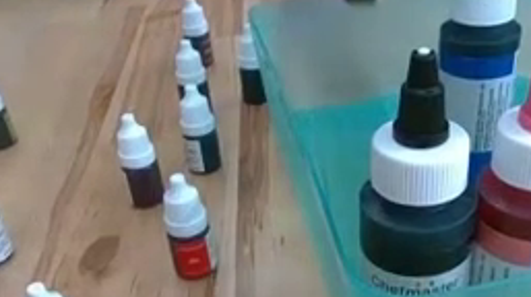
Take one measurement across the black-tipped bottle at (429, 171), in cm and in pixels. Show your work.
True span ~ 2.6 cm
Edges: (370, 171), (465, 171)
Span in the image = 465 - 370 = 95 px
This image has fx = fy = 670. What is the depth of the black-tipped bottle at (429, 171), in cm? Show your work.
Distance = focal length * true span / span in the image = 670 * 2.6 / 95 = 18.3 cm
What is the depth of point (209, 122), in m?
0.352
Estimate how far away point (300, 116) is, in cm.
40.3
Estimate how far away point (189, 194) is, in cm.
27.8
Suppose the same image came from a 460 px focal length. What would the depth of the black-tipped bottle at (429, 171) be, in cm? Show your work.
Distance = focal length * true span / span in the image = 460 * 2.6 / 95 = 12.6 cm
